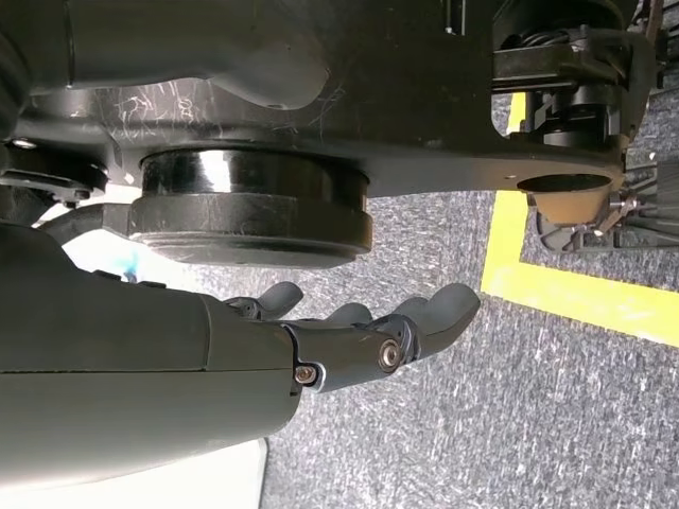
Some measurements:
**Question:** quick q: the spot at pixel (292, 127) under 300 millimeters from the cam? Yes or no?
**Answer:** Yes.

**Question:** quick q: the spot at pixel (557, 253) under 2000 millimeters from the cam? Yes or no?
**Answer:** Yes.

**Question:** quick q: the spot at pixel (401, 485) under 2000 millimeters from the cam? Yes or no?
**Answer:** Yes.

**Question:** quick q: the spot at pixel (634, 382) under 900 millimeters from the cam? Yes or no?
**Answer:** Yes.

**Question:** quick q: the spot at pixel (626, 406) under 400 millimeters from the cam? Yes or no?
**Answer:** No.

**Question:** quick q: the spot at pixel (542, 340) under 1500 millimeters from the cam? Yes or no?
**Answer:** Yes.

